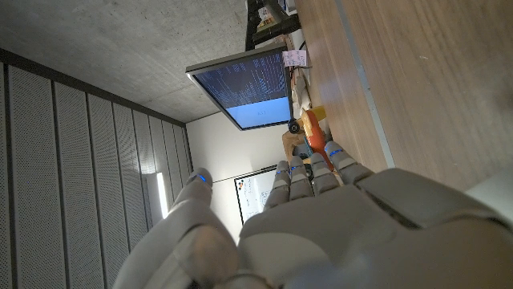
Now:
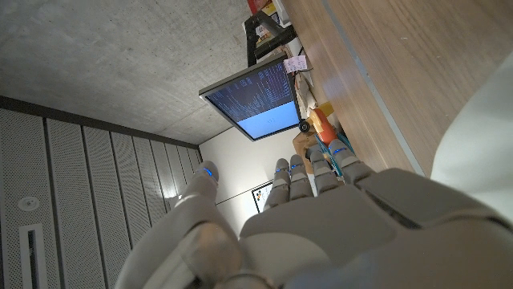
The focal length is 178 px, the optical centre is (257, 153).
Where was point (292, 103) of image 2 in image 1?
[285, 98]
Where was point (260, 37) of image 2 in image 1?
[262, 20]
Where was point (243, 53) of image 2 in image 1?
[243, 34]
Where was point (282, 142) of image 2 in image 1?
[271, 136]
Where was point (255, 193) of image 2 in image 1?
[237, 181]
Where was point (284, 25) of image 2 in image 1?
[289, 12]
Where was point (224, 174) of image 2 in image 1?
[209, 159]
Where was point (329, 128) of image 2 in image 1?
[318, 134]
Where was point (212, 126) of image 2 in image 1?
[202, 106]
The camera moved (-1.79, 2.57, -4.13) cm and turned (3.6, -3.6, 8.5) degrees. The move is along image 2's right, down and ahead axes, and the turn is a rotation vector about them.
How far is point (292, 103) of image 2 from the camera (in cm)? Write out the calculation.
Same point in image 1: (285, 98)
Lens distortion: small
Corrected for the turn = (285, 98) rotated by (-3.6, 3.6, -8.5) degrees = (288, 105)
Disparity in x = 288 - 292 = -4 px, too small to triangulate
Depth by eye: about 91.0 cm
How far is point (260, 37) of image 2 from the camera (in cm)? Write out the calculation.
Same point in image 1: (262, 20)
Lens distortion: small, but non-square pixels can throw off triangulation
Depth by eye: about 92.5 cm
